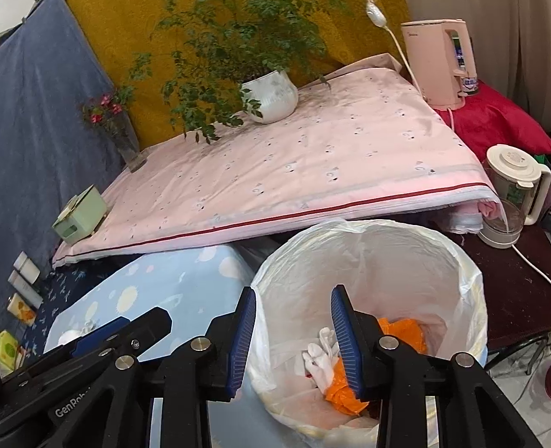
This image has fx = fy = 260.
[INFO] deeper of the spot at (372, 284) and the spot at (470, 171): spot at (372, 284)
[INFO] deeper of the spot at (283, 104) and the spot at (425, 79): spot at (283, 104)
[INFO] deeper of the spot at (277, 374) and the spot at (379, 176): spot at (379, 176)
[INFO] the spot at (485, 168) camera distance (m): 0.413
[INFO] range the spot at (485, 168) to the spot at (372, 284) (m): 0.376
